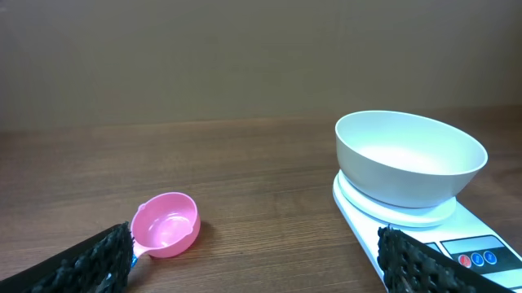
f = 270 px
(1) The white scale located at <482, 252>: still ahead of the fingertips after they advance 2.5 in in the direction they face?
Solution: yes
(2) Along the tool's pointing axis, how far past the tip is the empty white bowl located at <409, 159>?
Solution: 10.5 in
(3) Up or down relative to the camera picture to get the arm pointing at the white scale located at <482, 252>?
Solution: down
(4) Do we move right or left to line up with the empty white bowl located at <409, 159>?
Solution: right
(5) Is the white scale located at <482, 252> leftwards compared to the claw?
Solution: no
